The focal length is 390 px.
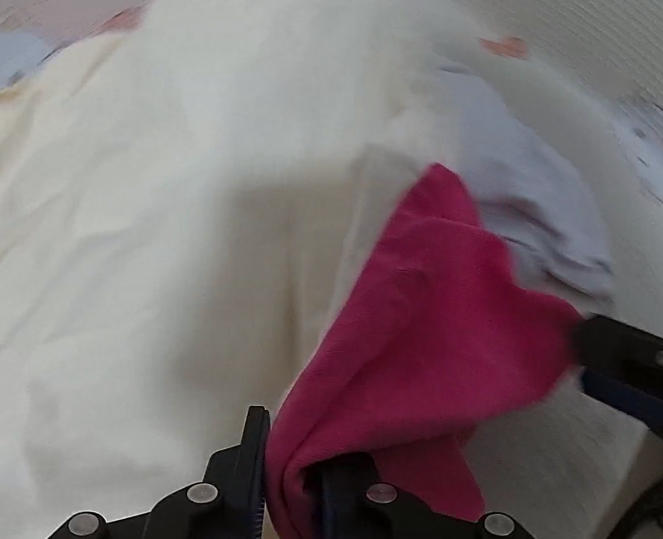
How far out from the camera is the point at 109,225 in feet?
0.635

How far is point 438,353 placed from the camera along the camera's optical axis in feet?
0.362

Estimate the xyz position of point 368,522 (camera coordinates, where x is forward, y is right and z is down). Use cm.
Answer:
(6.3, 0.9, 4.8)

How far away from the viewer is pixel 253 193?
0.205m

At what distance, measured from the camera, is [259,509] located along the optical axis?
0.066 metres

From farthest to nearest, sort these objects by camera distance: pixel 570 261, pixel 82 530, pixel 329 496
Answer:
1. pixel 570 261
2. pixel 329 496
3. pixel 82 530

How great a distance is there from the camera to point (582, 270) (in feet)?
0.507

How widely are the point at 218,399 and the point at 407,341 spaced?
3.56 inches

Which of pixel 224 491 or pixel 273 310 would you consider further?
pixel 273 310

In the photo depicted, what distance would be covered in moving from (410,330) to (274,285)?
0.087 meters

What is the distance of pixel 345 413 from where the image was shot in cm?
9.0

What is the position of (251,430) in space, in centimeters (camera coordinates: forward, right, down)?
(8.9, -1.9, 4.0)

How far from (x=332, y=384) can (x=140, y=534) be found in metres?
0.057

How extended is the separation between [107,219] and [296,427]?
176 mm

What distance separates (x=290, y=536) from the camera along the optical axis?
0.078m

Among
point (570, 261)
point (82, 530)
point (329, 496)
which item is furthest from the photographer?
point (570, 261)

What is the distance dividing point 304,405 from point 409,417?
0.029 metres

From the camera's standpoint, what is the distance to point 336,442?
3.26 inches

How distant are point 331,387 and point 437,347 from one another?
38 millimetres

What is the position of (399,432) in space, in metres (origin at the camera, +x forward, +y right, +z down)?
(0.093, 0.018, 0.041)

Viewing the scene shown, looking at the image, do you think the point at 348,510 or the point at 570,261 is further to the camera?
the point at 570,261

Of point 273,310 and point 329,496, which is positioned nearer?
point 329,496

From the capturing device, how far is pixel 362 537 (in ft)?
0.197
